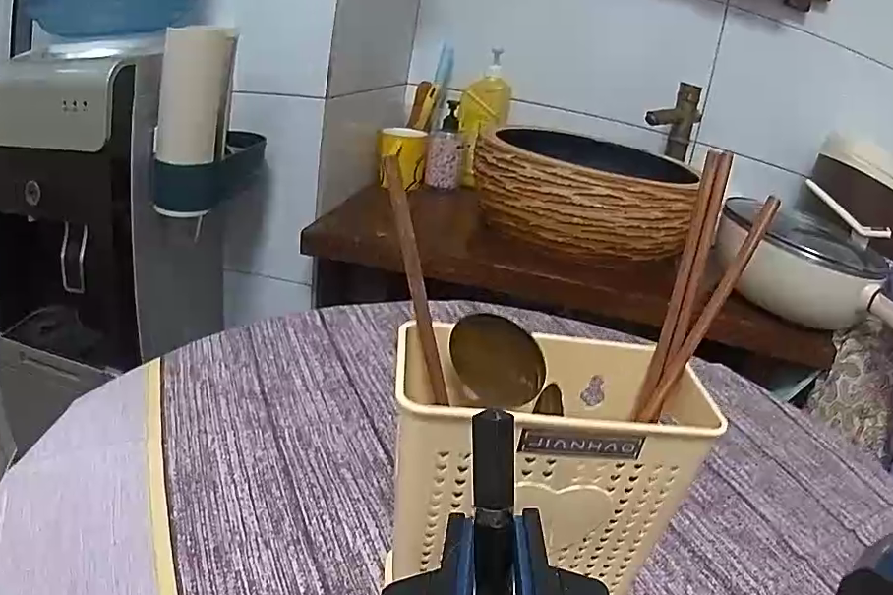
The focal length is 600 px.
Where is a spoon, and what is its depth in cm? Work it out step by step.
Location: (499, 359)
Edges: (462, 382), (531, 336)
Span in the image = √((531 − 462)² + (382 − 336)²) = 83 px
Actual span ≈ 3.6 cm
Depth = focal length × actual span ÷ span in the image = 600 × 3.6 ÷ 83 = 26.0 cm
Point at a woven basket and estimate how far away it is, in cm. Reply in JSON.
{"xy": [575, 208], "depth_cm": 77.6}
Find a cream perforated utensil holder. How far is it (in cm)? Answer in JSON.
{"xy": [608, 479], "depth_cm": 25.3}
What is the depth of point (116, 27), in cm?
56.5
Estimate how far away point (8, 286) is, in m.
0.684
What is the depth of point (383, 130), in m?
1.023
